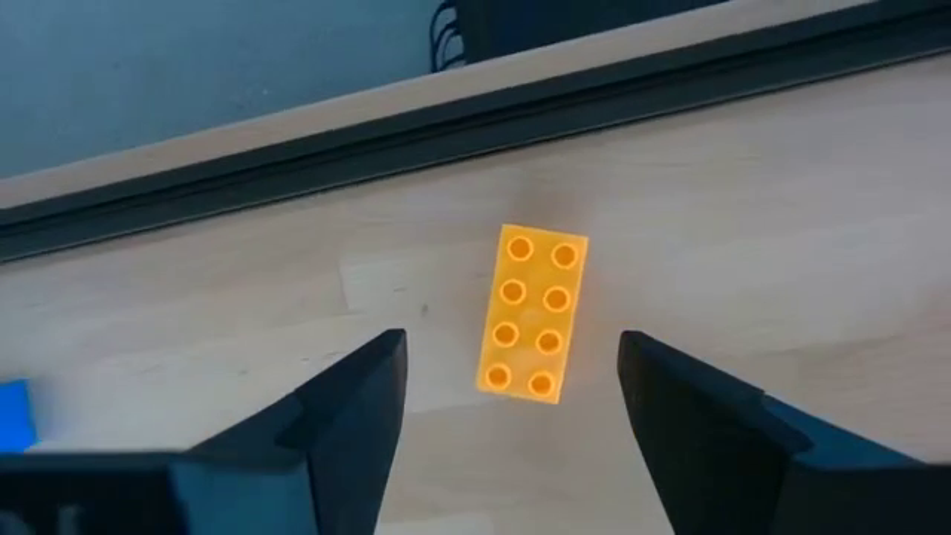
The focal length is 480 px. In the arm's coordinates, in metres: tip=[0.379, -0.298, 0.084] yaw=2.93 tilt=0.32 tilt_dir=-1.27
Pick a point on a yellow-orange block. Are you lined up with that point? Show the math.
Yellow-orange block: at (540, 259)
Going straight down, the gripper lands at: (531, 299)
Offset right in the image ≈ 0.003 m
Offset up in the image ≈ 0.015 m
Image right, in the arm's axes = (cos(yaw), sin(yaw)) = (cos(2.93), sin(2.93)) = (-0.978, 0.210)
Image up, in the arm's axes = (-sin(yaw), cos(yaw)) = (-0.210, -0.978)
Move = offset right × image right + offset up × image up = 0.003 × (-0.978, 0.210) + 0.015 × (-0.210, -0.978) = (-0.006, -0.014) m
New position = tip + move = (0.379, -0.298) + (-0.006, -0.014) = (0.373, -0.312) m
Length of the move = √((-0.006)² + (-0.014)²) = 0.015 m
Lined up (within 0.02 m)? 0.015 < 0.02, so yes
